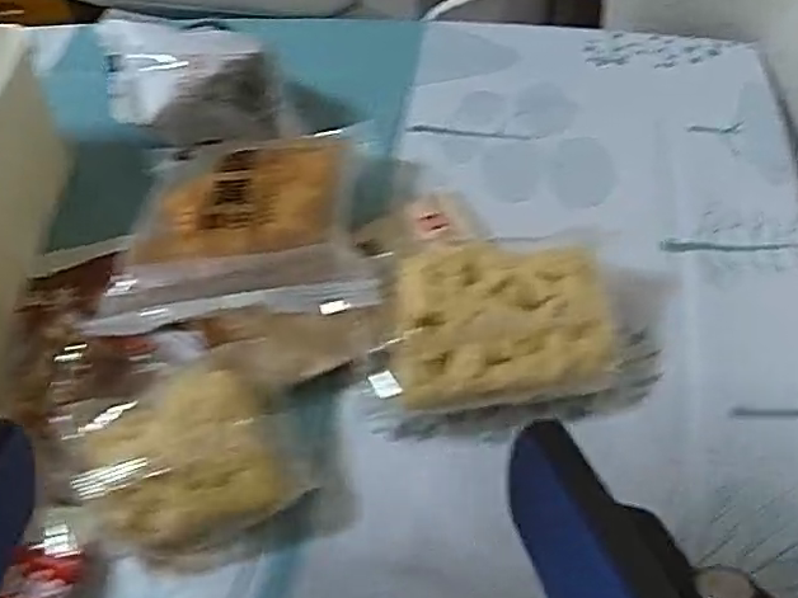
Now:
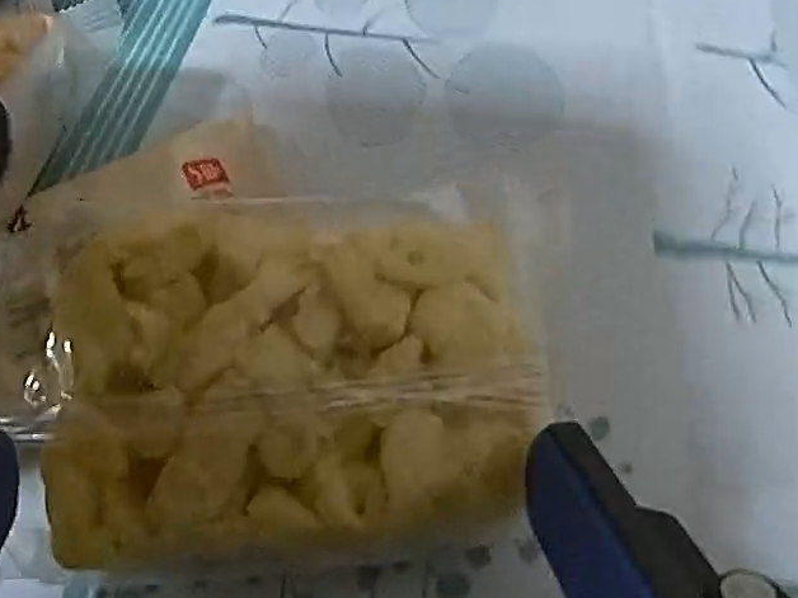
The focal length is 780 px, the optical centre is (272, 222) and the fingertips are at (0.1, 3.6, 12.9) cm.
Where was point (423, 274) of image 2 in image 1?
[556, 271]
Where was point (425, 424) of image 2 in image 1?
[562, 337]
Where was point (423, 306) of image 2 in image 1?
[557, 285]
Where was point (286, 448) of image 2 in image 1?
[502, 348]
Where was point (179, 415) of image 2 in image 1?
[455, 334]
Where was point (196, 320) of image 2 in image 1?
[459, 293]
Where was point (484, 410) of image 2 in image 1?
[588, 331]
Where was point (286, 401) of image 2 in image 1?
[500, 329]
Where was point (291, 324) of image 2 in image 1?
[499, 295]
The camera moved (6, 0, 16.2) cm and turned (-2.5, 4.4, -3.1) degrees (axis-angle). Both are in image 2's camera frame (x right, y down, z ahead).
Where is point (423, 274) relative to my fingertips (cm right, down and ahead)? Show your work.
Same point in image 1: (556, 271)
Lens distortion: too large to triangulate
Estimated depth ≈ 12.6 cm
Right of the camera = (x - centre x) · depth / focal length = (423 - 272) · 12.6 / 780 = 2.4 cm
Down from the camera = (y - centre y) · depth / focal length = (274 - 222) · 12.6 / 780 = 0.8 cm
From the fingertips = (right, down, depth) - fingertips = (2.4, 0.8, 12.6) - (0.1, 3.6, 12.9) = (2.3, -2.8, -0.3) cm
Between the fingers? no
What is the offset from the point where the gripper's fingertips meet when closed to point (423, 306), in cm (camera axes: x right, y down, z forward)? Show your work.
Same point in image 1: (557, 285)
Lens distortion: too large to triangulate
Estimated depth ≈ 12.4 cm
Right of the camera = (x - centre x) · depth / focal length = (423 - 272) · 12.4 / 780 = 2.4 cm
Down from the camera = (y - centre y) · depth / focal length = (306 - 222) · 12.4 / 780 = 1.3 cm
From the fingertips = (right, down, depth) - fingertips = (2.4, 1.3, 12.4) - (0.1, 3.6, 12.9) = (2.3, -2.3, -0.5) cm
Between the fingers? no
